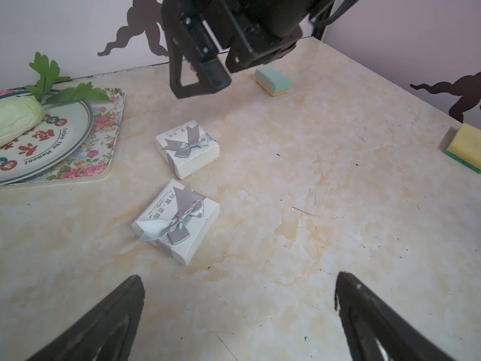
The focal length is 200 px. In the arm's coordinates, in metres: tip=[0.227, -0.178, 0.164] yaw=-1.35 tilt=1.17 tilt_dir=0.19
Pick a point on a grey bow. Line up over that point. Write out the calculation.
Grey bow: at (168, 232)
Where the gripper would land: (226, 325)
Offset right in the picture ≈ -0.069 m
Offset up in the picture ≈ 0.074 m
Picture right, in the arm's axes = (cos(yaw), sin(yaw)) = (cos(-1.35), sin(-1.35)) = (0.219, -0.976)
Picture up, in the arm's axes = (-sin(yaw), cos(yaw)) = (0.976, 0.219)
Move = offset right × picture right + offset up × picture up = -0.069 × (0.219, -0.976) + 0.074 × (0.976, 0.219) = (0.057, 0.084) m
Target = tip + move = (0.227, -0.178) + (0.057, 0.084) = (0.284, -0.094) m
Distance to move = √(0.057² + 0.084²) = 0.102 m
Lined up already (within 0.02 m)? 0.102 ≥ 0.02, so no
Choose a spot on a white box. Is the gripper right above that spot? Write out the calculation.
White box: at (202, 155)
Where the gripper would land: (226, 325)
Offset right in the picture ≈ -0.045 m
Offset up in the picture ≈ 0.195 m
Picture right, in the arm's axes = (cos(yaw), sin(yaw)) = (cos(-1.35), sin(-1.35)) = (0.219, -0.976)
Picture up, in the arm's axes = (-sin(yaw), cos(yaw)) = (0.976, 0.219)
Move = offset right × picture right + offset up × picture up = -0.045 × (0.219, -0.976) + 0.195 × (0.976, 0.219) = (0.180, 0.087) m
Target = tip + move = (0.227, -0.178) + (0.180, 0.087) = (0.407, -0.091) m
Distance to move = √(0.180² + 0.087²) = 0.200 m
Lined up (within 0.02 m)? 0.200 ≥ 0.02, so no
